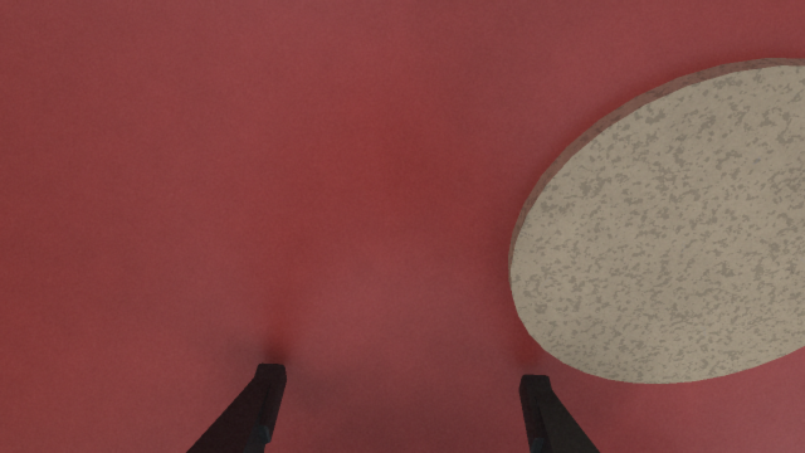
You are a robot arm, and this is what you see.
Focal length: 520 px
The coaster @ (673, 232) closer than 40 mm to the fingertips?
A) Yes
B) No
B

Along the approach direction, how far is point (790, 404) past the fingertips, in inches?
0.2 in.

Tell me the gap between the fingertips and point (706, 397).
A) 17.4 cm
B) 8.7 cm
B

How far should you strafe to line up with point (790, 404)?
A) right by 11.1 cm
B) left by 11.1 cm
A

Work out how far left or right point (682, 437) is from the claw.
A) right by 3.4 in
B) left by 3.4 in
A

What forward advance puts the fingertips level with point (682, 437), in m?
0.006 m.

